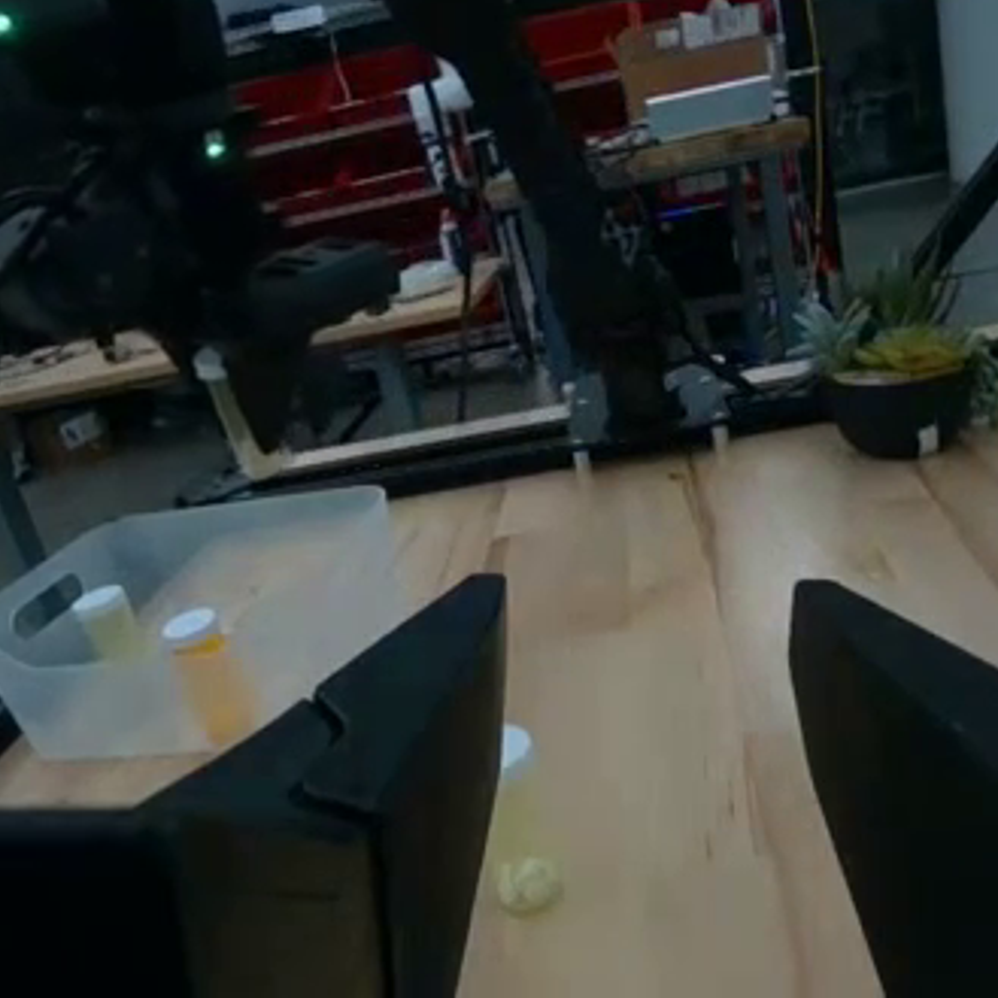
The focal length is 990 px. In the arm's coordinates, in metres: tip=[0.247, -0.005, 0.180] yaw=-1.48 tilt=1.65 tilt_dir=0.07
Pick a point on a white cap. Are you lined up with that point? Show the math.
White cap: pixel (189, 629)
Where the gripper would land, going straight down: below the image
Error right in the image ~ -0.218 m
Error up in the image ~ 0.325 m
Image right, in the arm's axes = (cos(yaw), sin(yaw)) = (cos(-1.48), sin(-1.48)) = (0.091, -0.996)
Image up, in the arm's axes = (-sin(yaw), cos(yaw)) = (0.996, 0.091)
Move = error right * image right + error up * image up = -0.218 * (0.091, -0.996) + 0.325 * (0.996, 0.091) = (0.304, 0.247) m
Goal = tip + move = (0.247, -0.005) + (0.304, 0.247) = (0.551, 0.242) m
Distance to move = sqrt(0.304**2 + 0.247**2) = 0.392 m
Lined up (within 0.02 m)? 0.392 >= 0.02, so no
